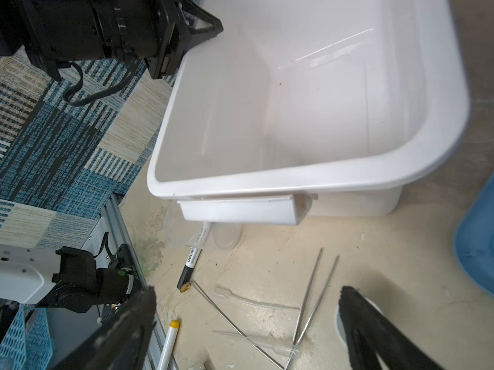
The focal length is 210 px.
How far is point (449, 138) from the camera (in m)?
0.09
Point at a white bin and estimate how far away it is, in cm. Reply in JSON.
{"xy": [322, 99], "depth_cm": 32.7}
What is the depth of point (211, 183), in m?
0.16
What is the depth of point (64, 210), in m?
0.61
